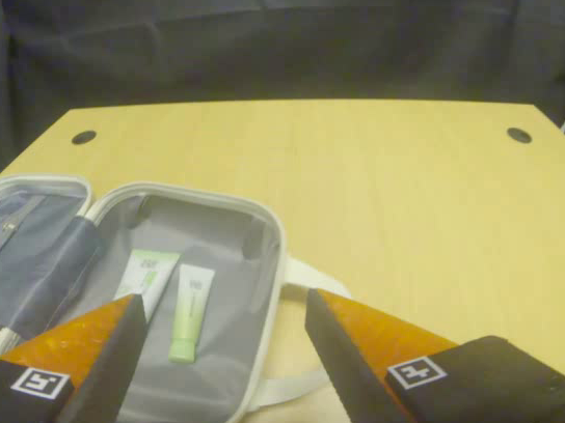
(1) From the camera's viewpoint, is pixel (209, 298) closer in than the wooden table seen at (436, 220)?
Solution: Yes.
